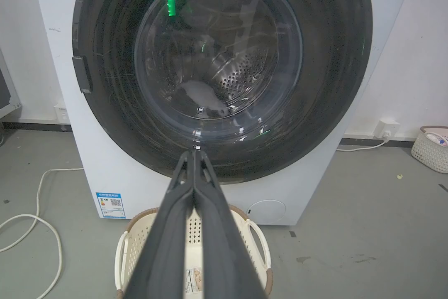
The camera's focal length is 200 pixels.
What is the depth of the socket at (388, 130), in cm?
106.0
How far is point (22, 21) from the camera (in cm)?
81.5
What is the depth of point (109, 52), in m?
0.35
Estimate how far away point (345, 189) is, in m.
0.82
